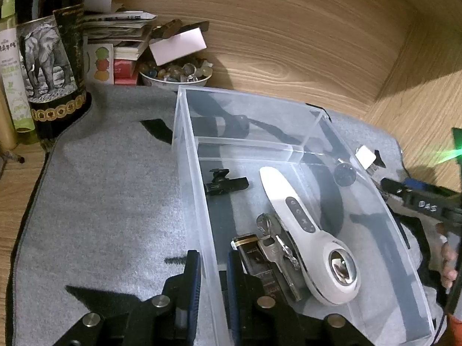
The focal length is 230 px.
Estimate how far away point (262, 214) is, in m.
0.202
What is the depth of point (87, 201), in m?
0.180
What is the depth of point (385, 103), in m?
0.390
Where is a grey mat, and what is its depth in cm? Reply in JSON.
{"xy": [96, 199], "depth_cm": 18.4}
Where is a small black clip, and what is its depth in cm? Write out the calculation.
Position in the image: (224, 184)
Opposite edges: (224, 168), (227, 192)
Size in pixels = √((227 − 224)² + (192 − 168)²) = 24 px
True size ≈ 2.3 cm
Depth = focal length × true size ÷ size in pixels = 230 × 2.3 ÷ 24 = 22.0 cm
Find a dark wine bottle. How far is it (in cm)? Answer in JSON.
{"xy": [48, 49], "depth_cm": 12.3}
